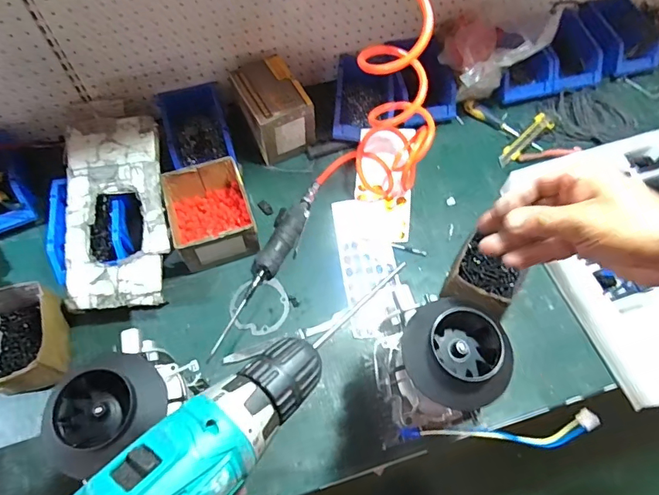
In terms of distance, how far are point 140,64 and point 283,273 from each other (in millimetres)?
465

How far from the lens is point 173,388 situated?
1.708 feet

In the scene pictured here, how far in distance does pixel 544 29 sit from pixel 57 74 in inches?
34.26

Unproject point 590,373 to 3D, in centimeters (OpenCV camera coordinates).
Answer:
(42.6, 20.5, 76.2)

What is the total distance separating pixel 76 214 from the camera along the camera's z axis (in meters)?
0.759

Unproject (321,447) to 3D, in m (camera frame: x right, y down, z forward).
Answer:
(-0.012, 0.302, 0.710)

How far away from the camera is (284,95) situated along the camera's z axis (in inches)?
32.87

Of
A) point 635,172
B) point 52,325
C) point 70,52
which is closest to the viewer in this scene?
point 52,325

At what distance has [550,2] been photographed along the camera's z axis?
100.2cm

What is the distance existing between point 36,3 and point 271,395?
75.4 cm

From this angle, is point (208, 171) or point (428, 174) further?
point (428, 174)

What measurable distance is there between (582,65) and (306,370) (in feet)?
3.406

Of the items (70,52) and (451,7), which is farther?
(451,7)

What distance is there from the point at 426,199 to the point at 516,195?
1.629 ft

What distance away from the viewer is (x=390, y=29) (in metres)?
0.936

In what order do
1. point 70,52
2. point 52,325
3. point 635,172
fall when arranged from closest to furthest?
point 52,325 → point 70,52 → point 635,172

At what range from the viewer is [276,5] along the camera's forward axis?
32.40 inches

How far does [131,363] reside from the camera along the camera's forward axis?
0.443m

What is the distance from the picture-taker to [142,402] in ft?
1.393

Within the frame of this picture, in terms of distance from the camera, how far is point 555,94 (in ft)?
3.228

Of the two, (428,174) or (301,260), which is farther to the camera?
(428,174)

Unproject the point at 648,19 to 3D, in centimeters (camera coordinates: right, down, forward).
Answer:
(70.5, -50.4, 101.7)

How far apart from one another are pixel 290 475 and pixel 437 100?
752mm
